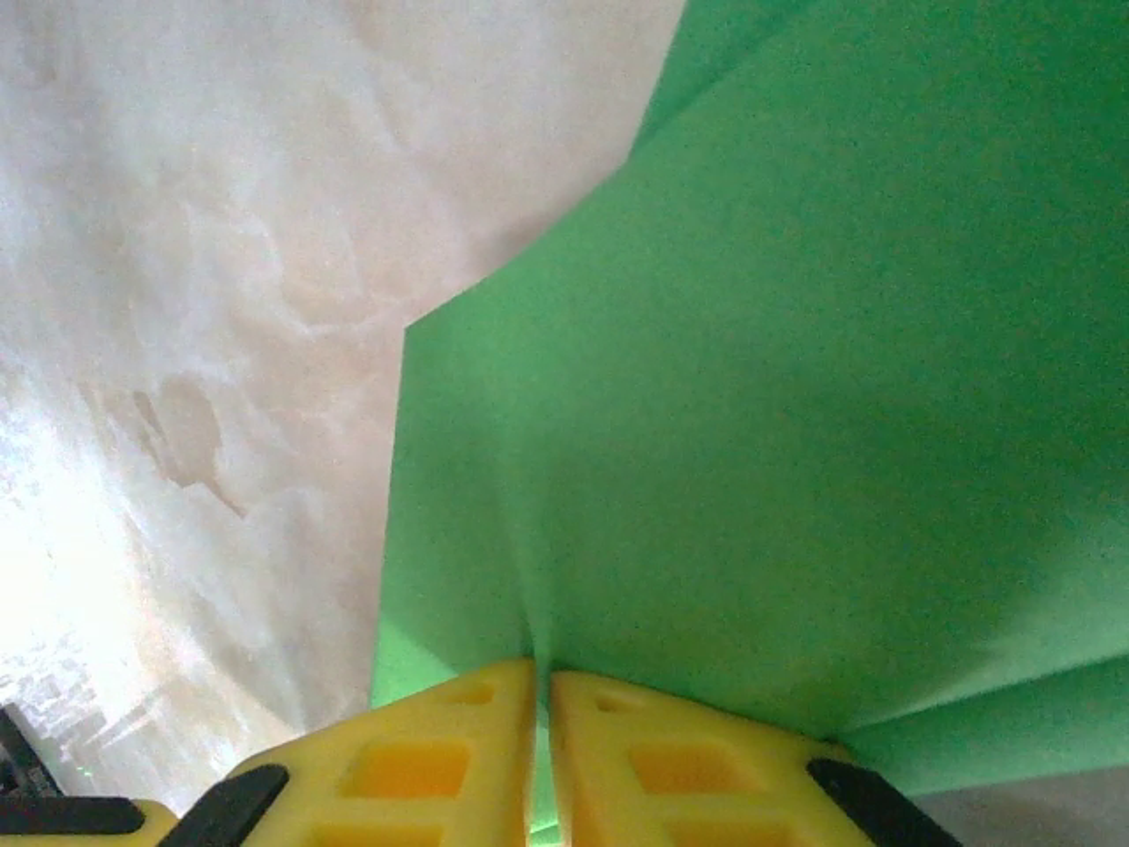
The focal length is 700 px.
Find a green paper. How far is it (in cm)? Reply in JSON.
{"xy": [770, 445], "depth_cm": 6.6}
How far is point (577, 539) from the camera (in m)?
0.083
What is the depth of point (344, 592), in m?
0.121
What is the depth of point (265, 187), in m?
0.102
